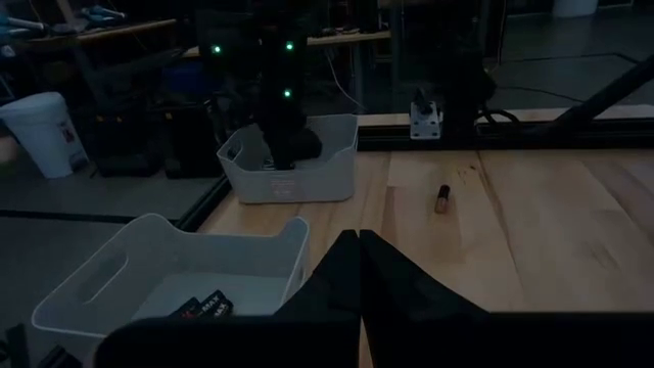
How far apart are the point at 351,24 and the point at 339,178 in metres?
2.697

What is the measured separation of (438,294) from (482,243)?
1.111ft

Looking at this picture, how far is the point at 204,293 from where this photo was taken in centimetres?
34.7

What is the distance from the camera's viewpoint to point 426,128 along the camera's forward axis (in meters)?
0.592

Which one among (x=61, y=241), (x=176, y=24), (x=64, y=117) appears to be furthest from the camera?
(x=176, y=24)

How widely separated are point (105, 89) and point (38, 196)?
3.381 ft

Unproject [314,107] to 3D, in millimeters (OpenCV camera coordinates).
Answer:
(-141, -745, 3110)

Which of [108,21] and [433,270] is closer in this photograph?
[433,270]

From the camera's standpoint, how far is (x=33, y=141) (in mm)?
2525

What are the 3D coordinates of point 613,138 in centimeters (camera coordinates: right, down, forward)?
(43.4, -7.4, 50.0)

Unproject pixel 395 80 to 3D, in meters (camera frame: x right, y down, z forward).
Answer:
(0.550, -0.882, 2.727)

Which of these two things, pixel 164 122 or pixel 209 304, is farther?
pixel 164 122

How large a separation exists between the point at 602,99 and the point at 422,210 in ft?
1.063

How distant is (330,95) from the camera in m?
3.296

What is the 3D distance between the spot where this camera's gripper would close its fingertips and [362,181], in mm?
399

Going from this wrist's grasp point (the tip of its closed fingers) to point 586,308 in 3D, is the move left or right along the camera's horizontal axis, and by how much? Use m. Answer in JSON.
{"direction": "right", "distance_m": 0.213}

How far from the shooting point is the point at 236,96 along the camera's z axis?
41.6 cm

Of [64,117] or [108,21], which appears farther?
[108,21]

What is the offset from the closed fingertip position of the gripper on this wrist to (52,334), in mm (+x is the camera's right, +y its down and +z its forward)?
(-211, 88, 129)

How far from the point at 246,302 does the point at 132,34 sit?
3.509m

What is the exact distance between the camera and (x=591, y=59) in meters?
3.465

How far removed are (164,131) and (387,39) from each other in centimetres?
172.8

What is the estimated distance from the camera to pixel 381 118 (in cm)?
70.6

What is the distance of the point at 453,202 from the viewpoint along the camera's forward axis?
1.423ft

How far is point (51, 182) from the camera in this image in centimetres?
266.2

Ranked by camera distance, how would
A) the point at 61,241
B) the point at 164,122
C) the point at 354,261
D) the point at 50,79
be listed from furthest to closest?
the point at 50,79
the point at 164,122
the point at 61,241
the point at 354,261

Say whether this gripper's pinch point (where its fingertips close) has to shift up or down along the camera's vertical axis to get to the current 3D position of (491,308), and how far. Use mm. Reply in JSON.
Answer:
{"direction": "down", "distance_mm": 90}
